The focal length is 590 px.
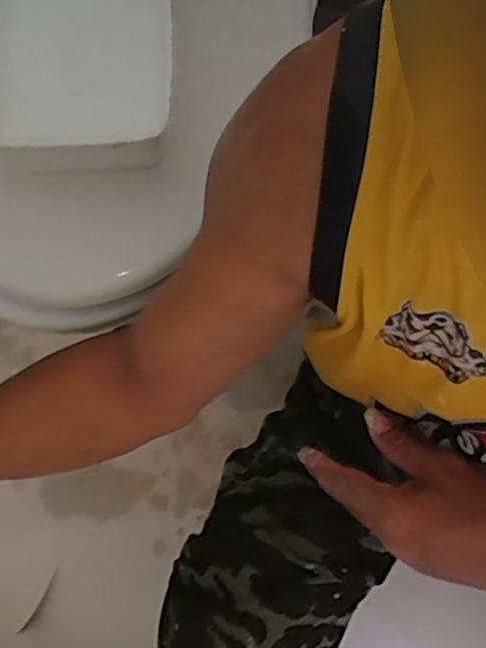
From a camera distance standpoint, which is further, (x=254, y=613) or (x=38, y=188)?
(x=254, y=613)

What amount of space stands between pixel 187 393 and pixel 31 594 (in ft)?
1.722

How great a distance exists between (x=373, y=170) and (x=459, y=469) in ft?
0.802

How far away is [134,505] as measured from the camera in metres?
0.859

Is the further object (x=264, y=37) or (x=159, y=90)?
(x=264, y=37)

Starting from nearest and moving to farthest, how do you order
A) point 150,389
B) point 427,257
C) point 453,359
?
1. point 427,257
2. point 453,359
3. point 150,389

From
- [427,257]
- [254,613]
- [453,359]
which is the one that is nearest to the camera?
[427,257]

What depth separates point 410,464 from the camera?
0.420 m

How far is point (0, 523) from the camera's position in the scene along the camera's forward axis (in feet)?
2.728

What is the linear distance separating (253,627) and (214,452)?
0.998ft

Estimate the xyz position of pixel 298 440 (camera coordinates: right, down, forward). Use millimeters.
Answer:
(55, 113, 607)

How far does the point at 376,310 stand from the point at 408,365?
70 millimetres

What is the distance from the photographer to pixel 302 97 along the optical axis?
0.792 feet

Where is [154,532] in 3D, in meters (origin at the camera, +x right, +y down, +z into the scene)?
(-0.122, 0.281, 0.846)

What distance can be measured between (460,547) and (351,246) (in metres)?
0.229

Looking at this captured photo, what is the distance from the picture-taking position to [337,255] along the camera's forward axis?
0.267 metres

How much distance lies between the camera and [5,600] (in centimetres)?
79.1

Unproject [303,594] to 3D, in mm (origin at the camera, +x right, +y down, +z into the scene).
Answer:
(57, 253, 598)

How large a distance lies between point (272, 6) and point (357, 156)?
462 millimetres

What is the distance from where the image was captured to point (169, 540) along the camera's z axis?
842mm

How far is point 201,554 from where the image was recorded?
63.7 centimetres

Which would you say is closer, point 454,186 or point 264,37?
point 454,186

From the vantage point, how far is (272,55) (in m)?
0.655
